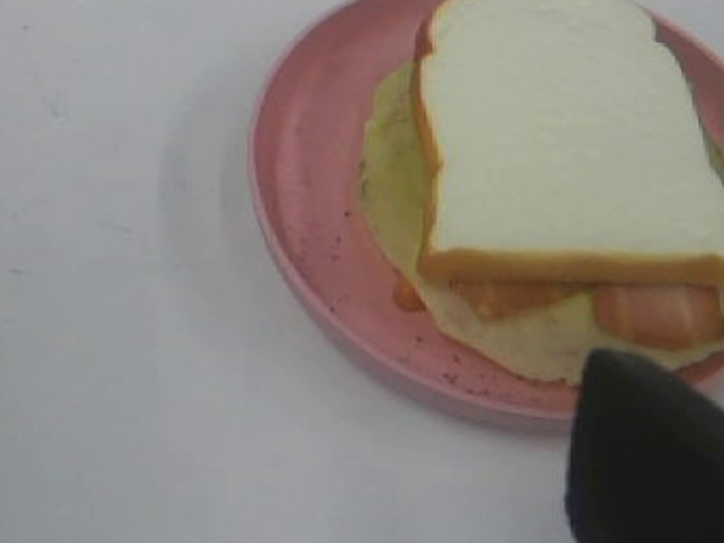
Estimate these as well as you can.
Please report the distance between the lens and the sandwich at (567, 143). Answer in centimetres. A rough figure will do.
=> 39 cm
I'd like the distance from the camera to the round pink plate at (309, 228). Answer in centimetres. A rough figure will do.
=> 42 cm
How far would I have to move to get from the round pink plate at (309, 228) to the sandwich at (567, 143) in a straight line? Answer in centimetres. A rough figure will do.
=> 10 cm
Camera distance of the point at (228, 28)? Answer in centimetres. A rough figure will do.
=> 48 cm
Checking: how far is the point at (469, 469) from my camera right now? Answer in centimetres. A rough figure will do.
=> 38 cm
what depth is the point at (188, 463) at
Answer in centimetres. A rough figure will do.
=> 37 cm
